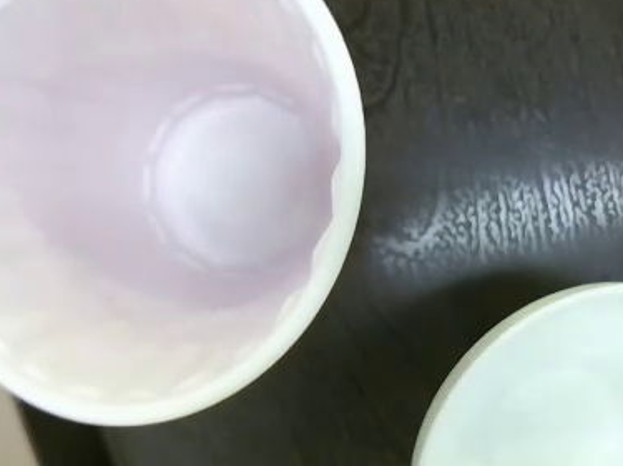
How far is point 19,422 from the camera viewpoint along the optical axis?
0.726 ft

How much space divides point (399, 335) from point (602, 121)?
105mm

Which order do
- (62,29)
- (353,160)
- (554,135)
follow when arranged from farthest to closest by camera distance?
(554,135) > (62,29) > (353,160)

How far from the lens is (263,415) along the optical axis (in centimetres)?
20.8

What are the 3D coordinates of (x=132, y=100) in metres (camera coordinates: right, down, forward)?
(-0.059, -0.044, 0.189)

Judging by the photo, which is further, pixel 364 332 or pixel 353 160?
pixel 364 332

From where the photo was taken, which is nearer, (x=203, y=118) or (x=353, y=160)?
(x=353, y=160)

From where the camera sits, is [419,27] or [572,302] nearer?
[572,302]

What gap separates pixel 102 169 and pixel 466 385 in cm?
12.9

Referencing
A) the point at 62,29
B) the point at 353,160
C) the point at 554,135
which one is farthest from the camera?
the point at 554,135

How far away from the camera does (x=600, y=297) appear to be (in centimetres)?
13.1

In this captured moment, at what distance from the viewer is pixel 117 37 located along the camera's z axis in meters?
0.15

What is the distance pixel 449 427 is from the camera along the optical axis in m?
0.14

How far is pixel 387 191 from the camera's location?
200 millimetres

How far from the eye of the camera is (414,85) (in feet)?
0.65

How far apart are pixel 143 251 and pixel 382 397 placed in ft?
0.32

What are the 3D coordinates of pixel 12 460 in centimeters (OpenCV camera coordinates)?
(-13.1, 9.4, 22.5)

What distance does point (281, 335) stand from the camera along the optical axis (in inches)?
4.12

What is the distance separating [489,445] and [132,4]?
0.483ft

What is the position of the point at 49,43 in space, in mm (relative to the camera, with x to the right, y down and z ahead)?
(-67, -48, 138)

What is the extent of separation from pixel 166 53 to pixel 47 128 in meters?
0.04

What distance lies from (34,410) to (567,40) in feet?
0.79

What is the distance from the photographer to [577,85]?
0.19 metres
